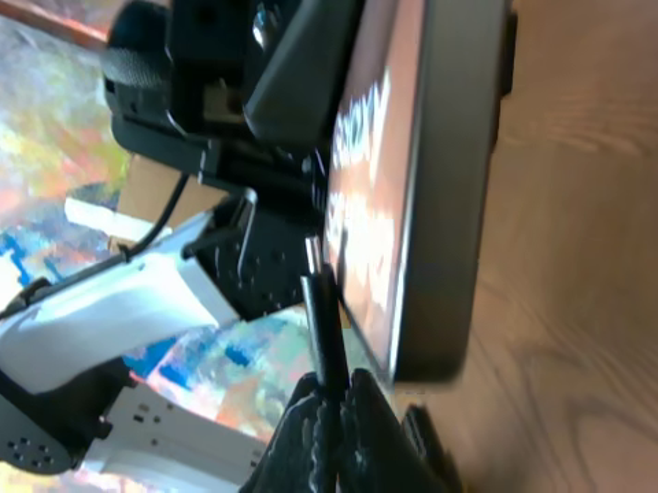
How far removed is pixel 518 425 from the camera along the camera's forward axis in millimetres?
420

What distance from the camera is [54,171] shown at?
34.38 inches

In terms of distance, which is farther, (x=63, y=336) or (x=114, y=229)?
(x=114, y=229)

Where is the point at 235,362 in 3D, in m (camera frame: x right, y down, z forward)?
(-0.212, 0.261, 1.003)

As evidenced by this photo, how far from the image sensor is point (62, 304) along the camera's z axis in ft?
0.979

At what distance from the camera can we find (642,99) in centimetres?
40.5

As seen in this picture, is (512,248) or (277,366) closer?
(512,248)

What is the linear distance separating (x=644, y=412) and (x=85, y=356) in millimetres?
387

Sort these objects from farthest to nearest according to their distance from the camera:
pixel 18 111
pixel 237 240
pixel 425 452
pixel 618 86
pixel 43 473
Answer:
pixel 18 111 > pixel 425 452 > pixel 618 86 > pixel 43 473 > pixel 237 240

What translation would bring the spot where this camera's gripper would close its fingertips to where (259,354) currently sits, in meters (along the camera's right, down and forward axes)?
(-0.155, 0.208, 0.906)

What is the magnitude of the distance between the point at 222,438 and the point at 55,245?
2.375 ft

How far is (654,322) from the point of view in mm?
315

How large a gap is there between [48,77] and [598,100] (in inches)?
35.63

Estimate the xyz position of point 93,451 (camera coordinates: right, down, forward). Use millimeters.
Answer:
(-186, 162, 347)

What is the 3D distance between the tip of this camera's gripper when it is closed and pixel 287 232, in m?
0.145

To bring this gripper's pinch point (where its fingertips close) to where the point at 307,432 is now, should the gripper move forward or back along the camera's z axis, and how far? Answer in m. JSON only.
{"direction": "back", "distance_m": 0.022}

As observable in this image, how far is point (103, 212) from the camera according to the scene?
0.897 meters

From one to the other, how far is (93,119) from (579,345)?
883 millimetres

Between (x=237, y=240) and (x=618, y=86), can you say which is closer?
(x=237, y=240)

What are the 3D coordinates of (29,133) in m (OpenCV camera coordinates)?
(-0.582, -0.220, 0.850)

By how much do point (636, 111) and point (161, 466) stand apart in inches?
20.52

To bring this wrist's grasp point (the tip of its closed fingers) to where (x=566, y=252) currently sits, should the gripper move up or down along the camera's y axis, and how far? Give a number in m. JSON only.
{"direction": "up", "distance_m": 0.028}

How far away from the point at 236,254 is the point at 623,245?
1.046 ft

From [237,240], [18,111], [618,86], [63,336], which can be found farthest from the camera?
[18,111]

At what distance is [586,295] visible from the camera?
0.390 metres

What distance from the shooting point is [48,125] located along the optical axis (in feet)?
2.784

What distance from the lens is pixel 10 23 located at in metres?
0.798
